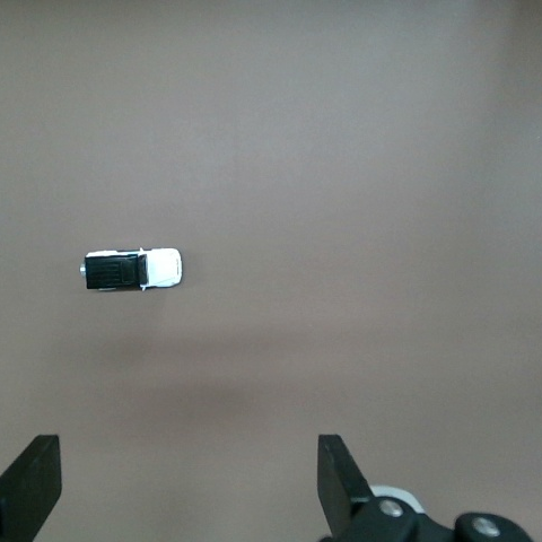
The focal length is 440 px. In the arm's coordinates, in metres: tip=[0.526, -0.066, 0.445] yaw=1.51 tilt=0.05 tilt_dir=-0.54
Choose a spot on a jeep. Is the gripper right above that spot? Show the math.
Jeep: pixel (132, 270)
Going straight down, the gripper lands at: (218, 276)
Offset right in the image ≈ -0.111 m
Offset up in the image ≈ 0.016 m
Image right, in the arm's axes = (cos(yaw), sin(yaw)) = (cos(1.51), sin(1.51)) = (0.061, 0.998)
Image up, in the arm's axes = (-sin(yaw), cos(yaw)) = (-0.998, 0.061)
Move = offset right × image right + offset up × image up = -0.111 × (0.061, 0.998) + 0.016 × (-0.998, 0.061) = (-0.023, -0.110) m
Goal = tip + move = (0.526, -0.066) + (-0.023, -0.110) = (0.503, -0.176) m
Distance to move = √((-0.023)² + (-0.110)²) = 0.112 m
Lined up (within 0.02 m)? 0.112 ≥ 0.02, so no
